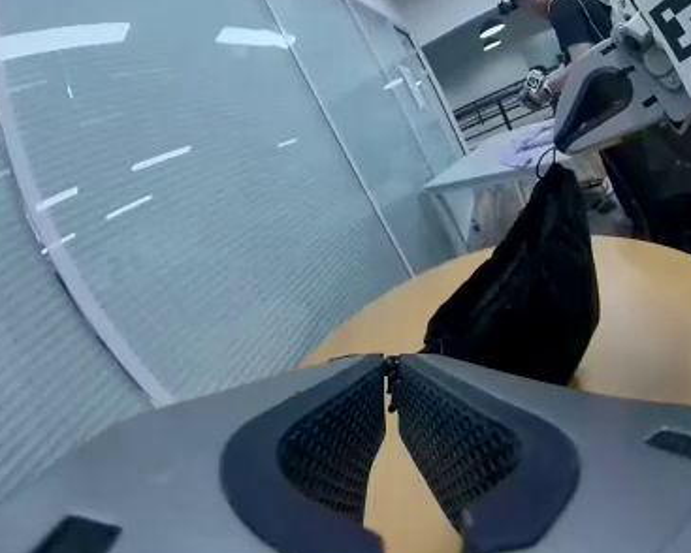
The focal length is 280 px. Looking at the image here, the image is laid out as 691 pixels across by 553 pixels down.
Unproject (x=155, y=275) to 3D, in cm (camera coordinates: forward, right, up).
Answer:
(59.0, -42.1, -1.2)

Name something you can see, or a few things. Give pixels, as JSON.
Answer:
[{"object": "bag", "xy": [530, 283]}, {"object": "person", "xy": [558, 19]}]

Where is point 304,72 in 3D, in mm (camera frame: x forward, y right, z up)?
(1085, -214, 915)

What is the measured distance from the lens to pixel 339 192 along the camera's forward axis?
3.772 ft

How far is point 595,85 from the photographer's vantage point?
0.163 meters

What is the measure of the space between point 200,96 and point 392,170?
1.145 meters

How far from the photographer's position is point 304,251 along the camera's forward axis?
946 mm

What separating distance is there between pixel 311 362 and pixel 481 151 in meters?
1.915

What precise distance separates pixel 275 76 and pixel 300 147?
0.327m

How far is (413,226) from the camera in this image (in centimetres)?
163.2

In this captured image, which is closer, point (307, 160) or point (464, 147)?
point (307, 160)

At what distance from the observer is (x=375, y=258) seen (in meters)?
1.263

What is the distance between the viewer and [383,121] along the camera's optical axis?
1.629 metres

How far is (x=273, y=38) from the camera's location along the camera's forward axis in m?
0.959

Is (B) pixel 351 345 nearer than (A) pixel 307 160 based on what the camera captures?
Yes

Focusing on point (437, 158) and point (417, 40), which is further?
point (417, 40)

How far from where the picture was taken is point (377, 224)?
4.346 feet

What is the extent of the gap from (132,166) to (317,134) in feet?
2.450
